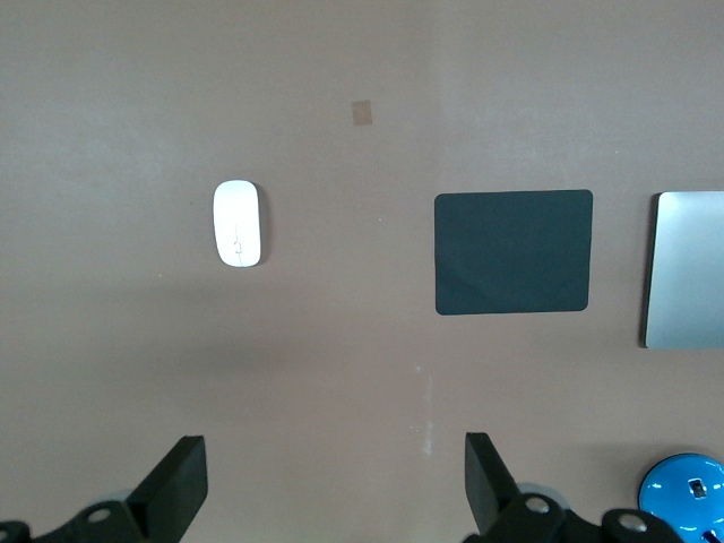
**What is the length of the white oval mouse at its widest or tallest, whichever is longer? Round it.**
5 in.

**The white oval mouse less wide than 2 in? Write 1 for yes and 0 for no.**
0

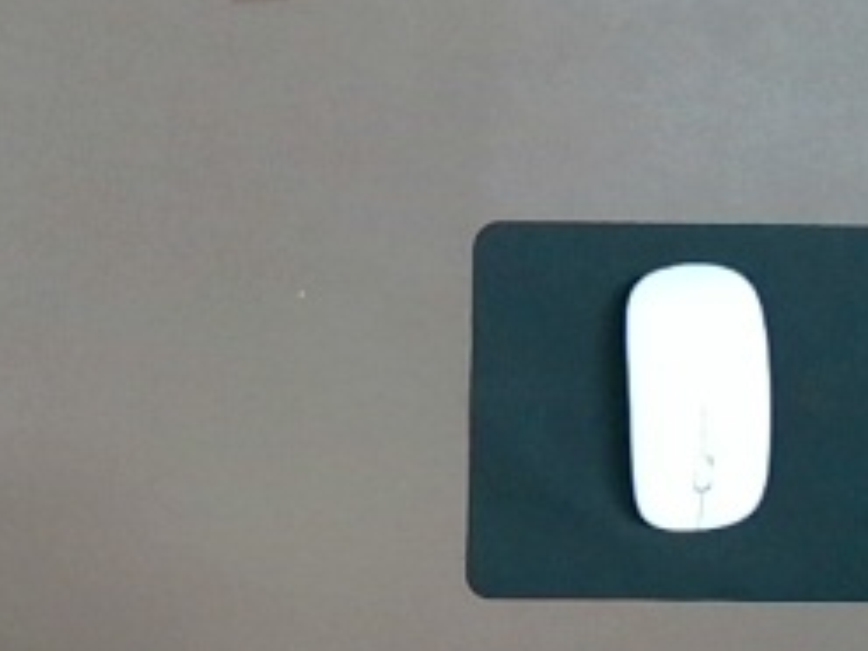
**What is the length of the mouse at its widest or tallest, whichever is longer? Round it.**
4 in.

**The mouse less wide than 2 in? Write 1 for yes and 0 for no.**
0

